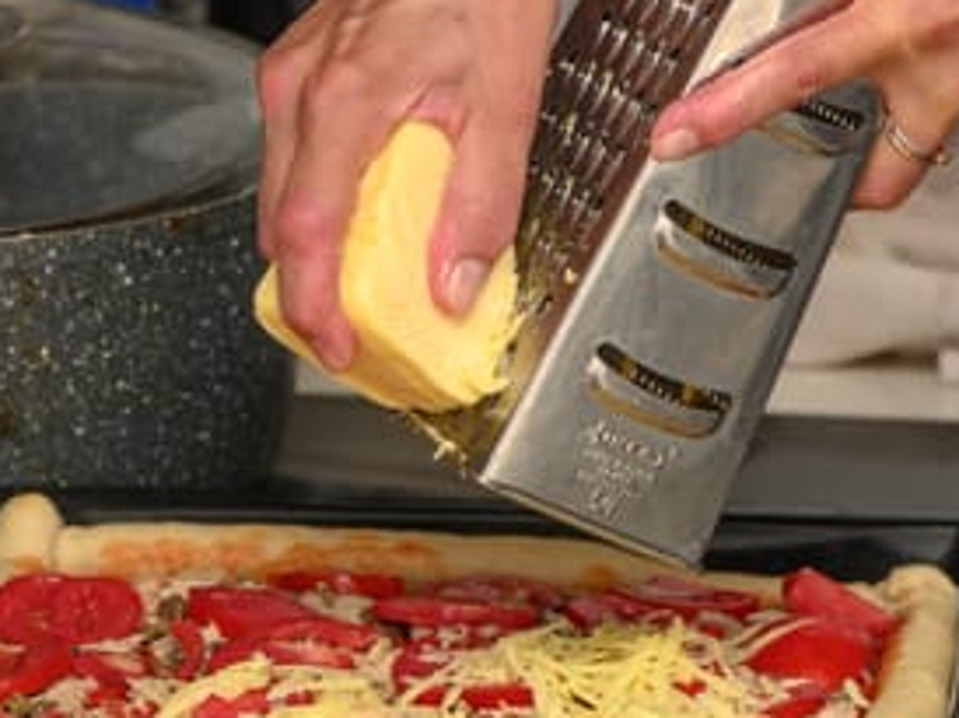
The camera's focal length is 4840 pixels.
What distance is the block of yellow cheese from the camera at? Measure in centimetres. 166 cm
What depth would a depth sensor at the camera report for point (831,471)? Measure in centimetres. 214 cm
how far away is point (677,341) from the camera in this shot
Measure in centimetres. 167 cm
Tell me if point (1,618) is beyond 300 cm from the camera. Nope
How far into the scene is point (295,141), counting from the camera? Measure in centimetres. 172 cm
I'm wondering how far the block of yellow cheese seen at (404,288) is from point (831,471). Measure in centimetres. 52 cm
